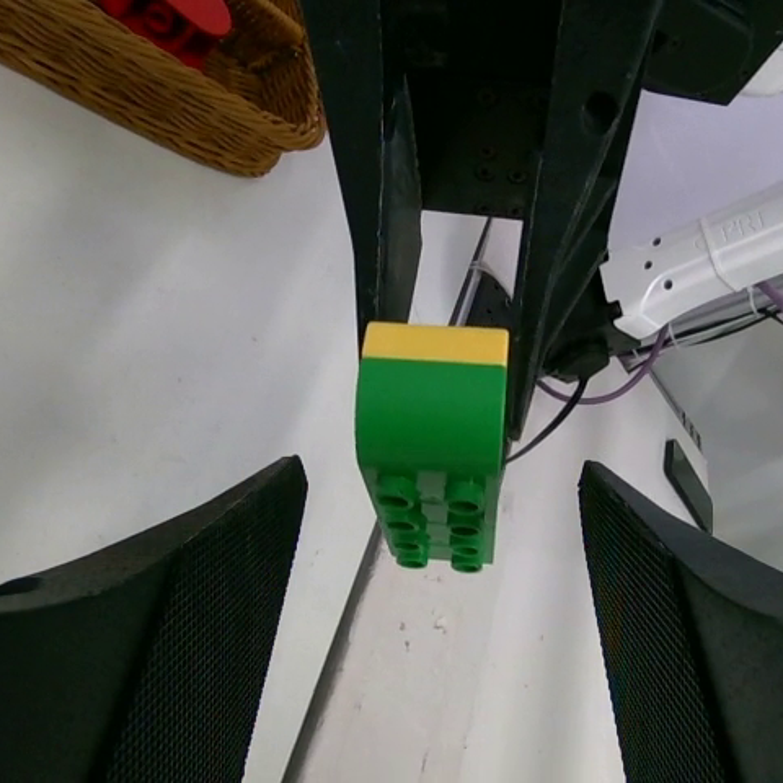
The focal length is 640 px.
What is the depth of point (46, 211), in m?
0.314
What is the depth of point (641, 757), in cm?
9.6
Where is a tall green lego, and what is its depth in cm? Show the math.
Pixel: (431, 382)
Edge pixels: (356, 444), (502, 450)
Apparent size = √((502 - 356)² + (450 - 444)²) = 146 px
True size ≈ 2.9 cm
Distance from the camera = focal length × true size / apparent size = 640 × 2.9 / 146 = 12.7 cm
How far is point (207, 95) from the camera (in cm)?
34.2
